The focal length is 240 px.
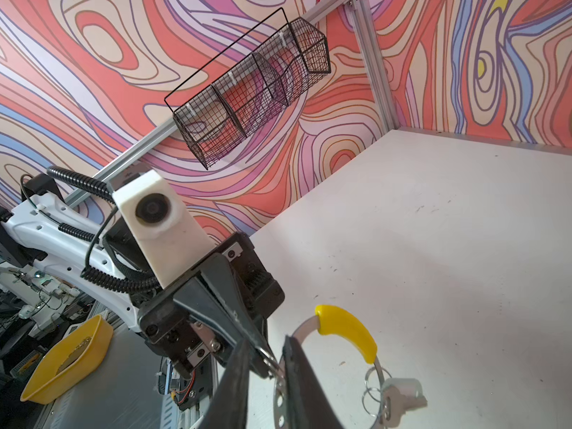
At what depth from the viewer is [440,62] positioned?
583 millimetres

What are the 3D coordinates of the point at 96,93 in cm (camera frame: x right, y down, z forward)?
(-45.0, -27.0, 52.7)

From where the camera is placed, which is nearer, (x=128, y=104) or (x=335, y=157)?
(x=128, y=104)

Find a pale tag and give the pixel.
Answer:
(399, 395)

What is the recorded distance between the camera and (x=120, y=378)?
558 mm

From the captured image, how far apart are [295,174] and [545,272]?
0.567 m

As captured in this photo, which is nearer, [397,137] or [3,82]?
[3,82]

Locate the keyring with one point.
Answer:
[306, 328]

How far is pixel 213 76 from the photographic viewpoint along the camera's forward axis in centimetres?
59.5

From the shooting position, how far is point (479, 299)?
0.350m

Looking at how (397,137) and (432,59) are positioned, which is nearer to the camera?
(432,59)

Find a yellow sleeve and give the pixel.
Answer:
[346,330]

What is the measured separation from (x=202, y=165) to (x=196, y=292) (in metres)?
0.582

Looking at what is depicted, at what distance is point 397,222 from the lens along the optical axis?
511 mm

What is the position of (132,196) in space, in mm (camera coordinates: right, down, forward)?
(-91, -10, 132)

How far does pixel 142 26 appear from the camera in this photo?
516 mm

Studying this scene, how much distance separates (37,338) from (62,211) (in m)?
1.163

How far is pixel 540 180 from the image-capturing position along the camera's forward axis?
1.434 ft

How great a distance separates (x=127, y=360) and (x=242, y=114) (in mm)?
684

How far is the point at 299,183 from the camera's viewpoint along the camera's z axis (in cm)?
79.8
